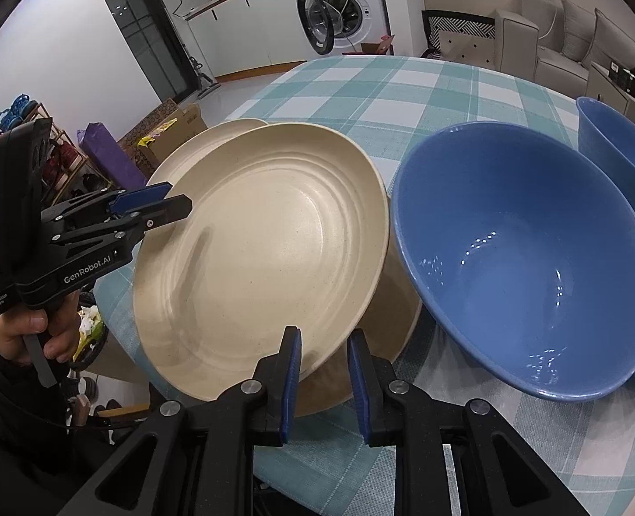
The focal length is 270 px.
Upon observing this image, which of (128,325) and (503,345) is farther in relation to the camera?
(128,325)

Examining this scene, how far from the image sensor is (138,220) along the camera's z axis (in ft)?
0.50

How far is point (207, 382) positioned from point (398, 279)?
132 mm

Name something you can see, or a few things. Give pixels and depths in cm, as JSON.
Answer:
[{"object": "held plate", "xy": [265, 252], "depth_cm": 17.4}]

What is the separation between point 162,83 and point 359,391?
277.0cm

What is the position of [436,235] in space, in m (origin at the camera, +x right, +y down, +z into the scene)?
(0.069, -0.013, 0.144)

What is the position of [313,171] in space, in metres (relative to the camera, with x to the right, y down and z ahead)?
(-0.003, -0.061, 0.183)

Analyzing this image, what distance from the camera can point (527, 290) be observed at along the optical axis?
146mm

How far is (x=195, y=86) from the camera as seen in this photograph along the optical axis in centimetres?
204.5

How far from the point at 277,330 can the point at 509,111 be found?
41.7 centimetres

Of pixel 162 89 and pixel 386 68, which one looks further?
pixel 162 89

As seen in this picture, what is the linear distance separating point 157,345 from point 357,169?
0.18 metres

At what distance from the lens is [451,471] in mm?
104

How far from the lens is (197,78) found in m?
1.98

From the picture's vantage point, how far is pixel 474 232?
16.2 centimetres

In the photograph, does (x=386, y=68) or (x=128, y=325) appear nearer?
(x=128, y=325)

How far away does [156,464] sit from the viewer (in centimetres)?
4.2

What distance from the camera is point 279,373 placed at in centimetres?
8.7
